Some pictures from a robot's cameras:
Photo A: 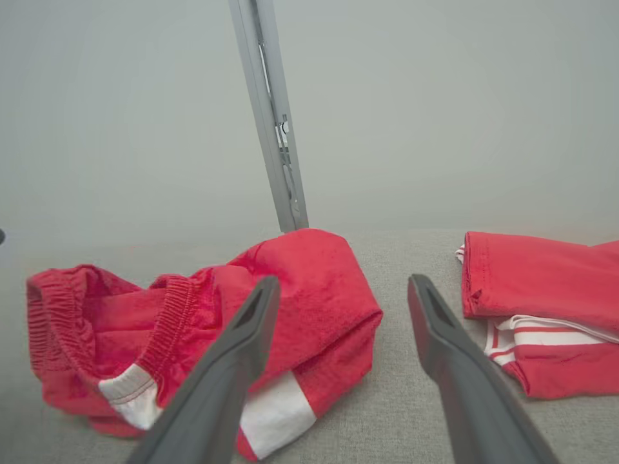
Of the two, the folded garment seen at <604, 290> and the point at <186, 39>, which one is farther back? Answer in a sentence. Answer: For the folded garment seen at <604, 290> versus the point at <186, 39>, the deeper object is the point at <186, 39>.
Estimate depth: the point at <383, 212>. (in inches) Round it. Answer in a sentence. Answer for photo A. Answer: Seen from the camera, the point at <383, 212> lies at a depth of 29 inches.
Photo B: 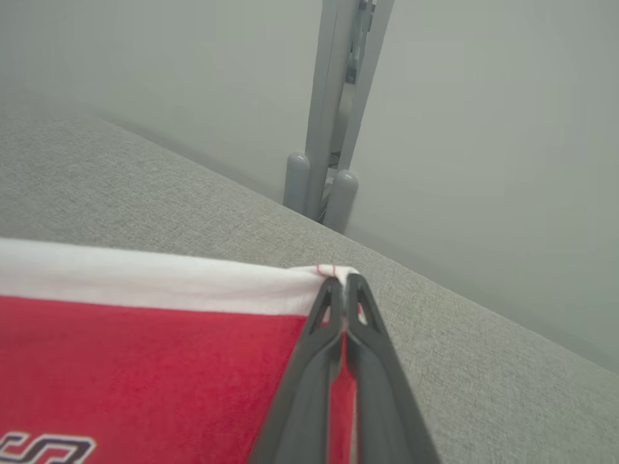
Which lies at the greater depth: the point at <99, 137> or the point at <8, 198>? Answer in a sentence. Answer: Between the point at <99, 137> and the point at <8, 198>, the one lying at greater depth is the point at <99, 137>.
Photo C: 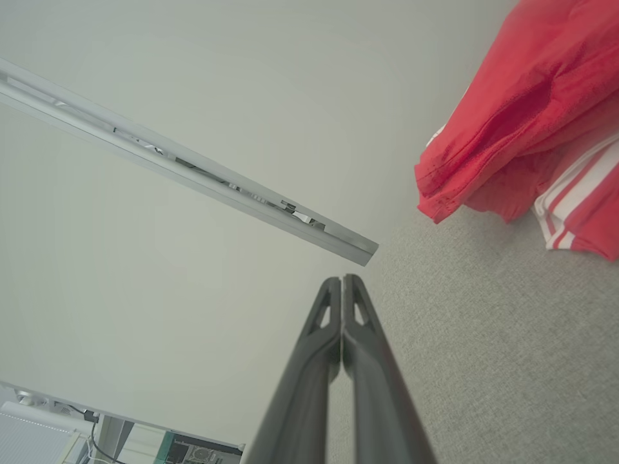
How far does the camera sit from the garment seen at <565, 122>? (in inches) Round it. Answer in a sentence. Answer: Relative to the camera, the garment seen at <565, 122> sits at a depth of 6 inches.
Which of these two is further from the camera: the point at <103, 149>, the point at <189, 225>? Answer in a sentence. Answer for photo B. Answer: Of the pair the point at <103, 149> and the point at <189, 225>, the one farther out is the point at <103, 149>.
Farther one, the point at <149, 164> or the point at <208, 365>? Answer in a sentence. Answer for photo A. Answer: Of the point at <149, 164> and the point at <208, 365>, the one sitting further away is the point at <149, 164>.
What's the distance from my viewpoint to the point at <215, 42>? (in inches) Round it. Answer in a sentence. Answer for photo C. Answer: From where the picture was taken, the point at <215, 42> is about 24 inches away.
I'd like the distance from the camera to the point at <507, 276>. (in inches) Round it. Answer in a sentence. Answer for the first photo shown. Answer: The distance between the lens and the point at <507, 276> is 10 inches.
